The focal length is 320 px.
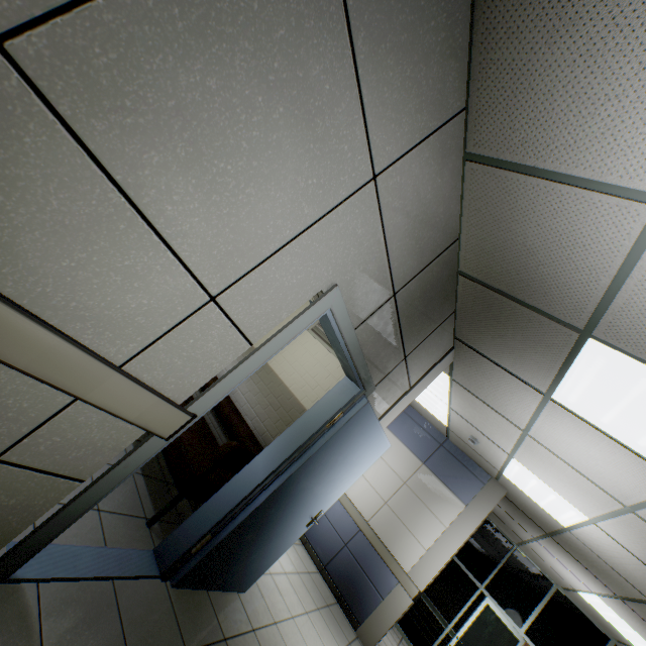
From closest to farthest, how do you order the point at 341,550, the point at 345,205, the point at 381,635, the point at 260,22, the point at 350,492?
1. the point at 260,22
2. the point at 345,205
3. the point at 381,635
4. the point at 341,550
5. the point at 350,492

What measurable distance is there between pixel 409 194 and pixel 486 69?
2.10 feet

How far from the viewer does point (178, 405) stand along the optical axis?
1.58 m

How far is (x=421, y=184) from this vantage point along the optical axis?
189cm

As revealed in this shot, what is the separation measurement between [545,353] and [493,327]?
0.44 meters

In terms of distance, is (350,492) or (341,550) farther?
(350,492)

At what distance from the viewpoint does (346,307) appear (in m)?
2.07

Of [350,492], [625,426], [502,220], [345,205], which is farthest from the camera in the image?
[350,492]

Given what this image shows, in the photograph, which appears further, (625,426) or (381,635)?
(381,635)

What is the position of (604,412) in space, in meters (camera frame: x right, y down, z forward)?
(2.14, 0.68, 2.46)

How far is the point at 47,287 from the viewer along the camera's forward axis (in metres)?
1.04

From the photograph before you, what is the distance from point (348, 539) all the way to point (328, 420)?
4286mm

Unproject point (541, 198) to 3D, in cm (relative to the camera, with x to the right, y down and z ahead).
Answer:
(119, -68, 176)

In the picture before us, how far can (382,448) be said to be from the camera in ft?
11.3

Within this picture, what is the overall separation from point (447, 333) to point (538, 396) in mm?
974

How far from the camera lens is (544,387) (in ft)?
9.29

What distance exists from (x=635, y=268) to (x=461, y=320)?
157cm

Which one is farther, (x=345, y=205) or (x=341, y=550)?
(x=341, y=550)

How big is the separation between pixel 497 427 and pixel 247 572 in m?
3.30

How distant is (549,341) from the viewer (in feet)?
7.95

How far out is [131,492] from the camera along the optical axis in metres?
2.83

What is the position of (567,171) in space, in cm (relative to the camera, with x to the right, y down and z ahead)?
(119, -74, 157)

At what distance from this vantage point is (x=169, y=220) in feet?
3.79
